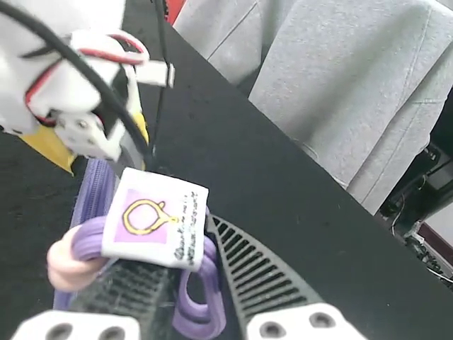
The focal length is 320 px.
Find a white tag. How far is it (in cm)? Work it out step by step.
Pixel: (154, 223)
Opposite edges: (150, 262), (164, 175)
Span in the image = √((164 − 150)² + (262 − 175)²) = 88 px
Physical span ≈ 3.0 cm
Distance = focal length × physical span / span in the image = 320 × 3.0 / 88 = 10.9 cm
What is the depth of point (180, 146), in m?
0.419
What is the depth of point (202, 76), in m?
0.547
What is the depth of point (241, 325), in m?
0.078
